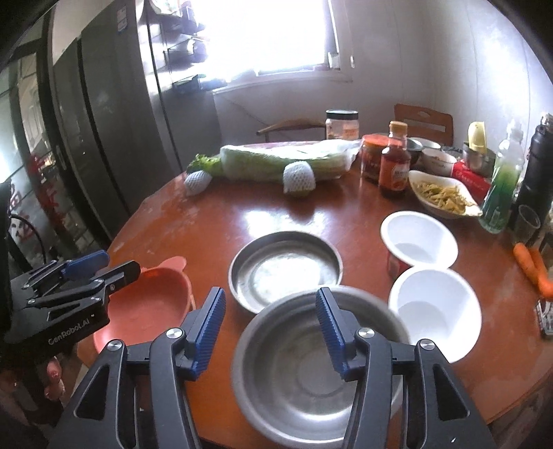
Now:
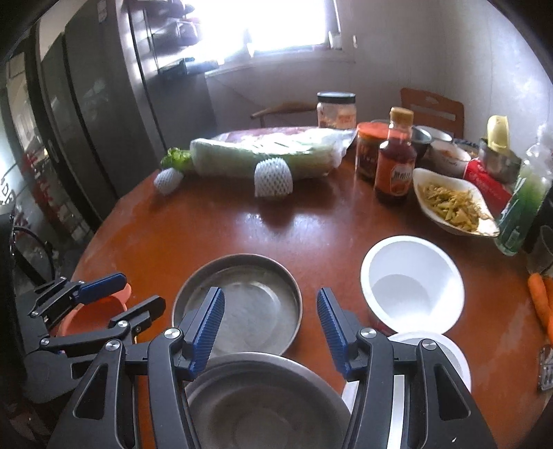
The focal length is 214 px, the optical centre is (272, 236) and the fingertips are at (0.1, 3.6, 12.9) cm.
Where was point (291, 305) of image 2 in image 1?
[329, 266]
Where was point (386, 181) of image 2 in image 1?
[388, 179]
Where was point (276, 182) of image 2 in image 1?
[303, 180]
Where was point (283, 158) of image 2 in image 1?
[307, 161]
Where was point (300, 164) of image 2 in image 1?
[319, 168]
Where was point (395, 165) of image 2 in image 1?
[395, 166]
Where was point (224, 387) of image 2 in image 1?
[284, 332]
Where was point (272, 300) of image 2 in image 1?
[312, 264]
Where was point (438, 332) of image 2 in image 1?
[443, 267]
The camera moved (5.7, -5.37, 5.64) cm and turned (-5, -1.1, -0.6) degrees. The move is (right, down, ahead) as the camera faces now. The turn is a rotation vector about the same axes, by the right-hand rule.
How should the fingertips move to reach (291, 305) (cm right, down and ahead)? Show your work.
In image 1: (329, 266)
Lens distortion: small
Corrected for the turn = (329, 266) rotated by (5, 1.1, 0.6) degrees = (333, 248)
Shift in y = 248 − 305 = -57 px
Pixels from centre = 248 − 236 = 12 px
Depth = (focal length × move down − pixels from centre × move ahead) ÷ shift = (214 × (-5.37) − 12 × 5.64) ÷ (-57) = (-1149.18 − 67.68) ÷ (-57) = -1216.86 ÷ (-57) = 21.3 cm
Right of the camera ≈ 2.0 cm
Down from the camera ≈ 7.2 cm
From the fingertips = (right, down, depth) − fingertips = (2.0, 7.2, 21.3) − (0.1, 3.6, 12.9) = (1.9, 3.6, 8.4) cm
Between the fingers? no
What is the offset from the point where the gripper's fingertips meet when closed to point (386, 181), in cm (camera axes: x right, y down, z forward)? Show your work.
In image 1: (388, 179)
Lens distortion: too large to triangulate
Depth ≈ 28.4 cm
Right of the camera ≈ 17.4 cm
Down from the camera ≈ -8.3 cm
From the fingertips = (right, down, depth) − fingertips = (17.4, -8.3, 28.4) − (0.1, 3.6, 12.9) = (17.3, -11.9, 15.5) cm
Between the fingers? no
